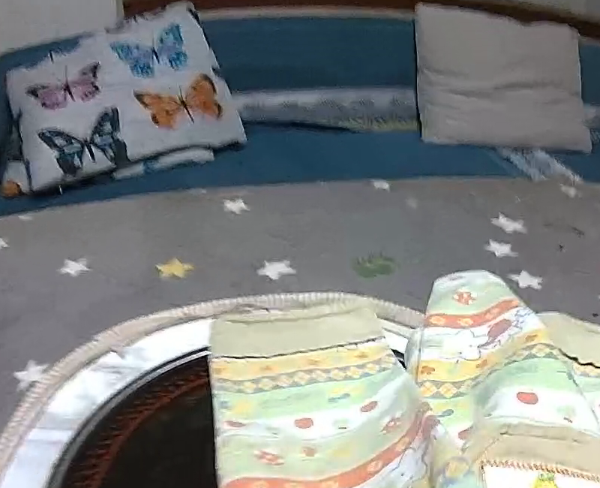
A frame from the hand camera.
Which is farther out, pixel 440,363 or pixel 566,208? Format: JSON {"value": "pixel 566,208"}
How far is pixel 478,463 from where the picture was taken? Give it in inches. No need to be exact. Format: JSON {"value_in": 7}
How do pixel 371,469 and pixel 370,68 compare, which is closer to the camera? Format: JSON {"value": "pixel 371,469"}
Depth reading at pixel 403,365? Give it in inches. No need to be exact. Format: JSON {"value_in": 12}
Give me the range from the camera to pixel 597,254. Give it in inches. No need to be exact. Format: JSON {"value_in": 16}
